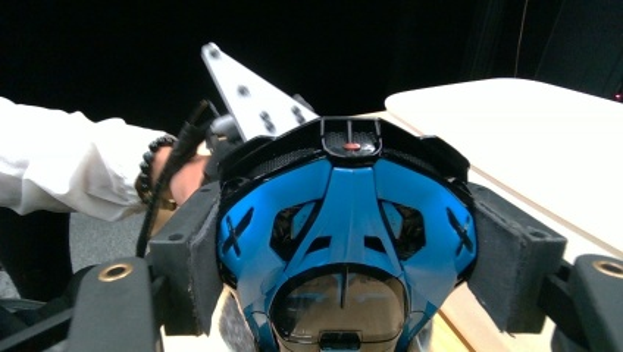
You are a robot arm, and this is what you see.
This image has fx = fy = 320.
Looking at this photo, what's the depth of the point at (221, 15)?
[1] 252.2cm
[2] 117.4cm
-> 2
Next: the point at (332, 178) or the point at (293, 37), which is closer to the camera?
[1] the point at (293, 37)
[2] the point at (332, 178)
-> 2
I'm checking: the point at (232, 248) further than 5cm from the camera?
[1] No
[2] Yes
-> 2
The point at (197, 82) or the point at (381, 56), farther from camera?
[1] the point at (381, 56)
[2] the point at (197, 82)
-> 1
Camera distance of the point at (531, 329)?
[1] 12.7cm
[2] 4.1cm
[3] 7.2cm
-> 3
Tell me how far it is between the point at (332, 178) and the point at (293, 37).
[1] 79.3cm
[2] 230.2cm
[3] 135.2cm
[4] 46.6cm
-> 3
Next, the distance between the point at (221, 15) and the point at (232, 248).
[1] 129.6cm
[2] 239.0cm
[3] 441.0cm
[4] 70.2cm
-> 1
